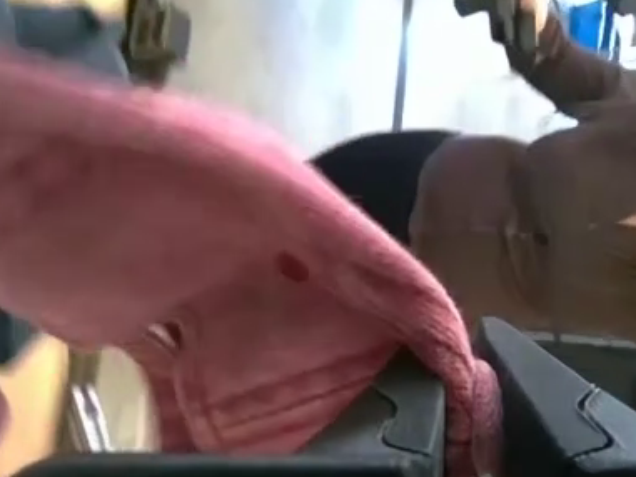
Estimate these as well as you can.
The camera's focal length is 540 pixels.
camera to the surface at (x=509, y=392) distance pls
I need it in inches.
2.8 in
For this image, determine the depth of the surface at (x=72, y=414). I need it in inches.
18.2 in
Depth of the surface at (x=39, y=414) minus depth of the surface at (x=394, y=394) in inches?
15.3 in
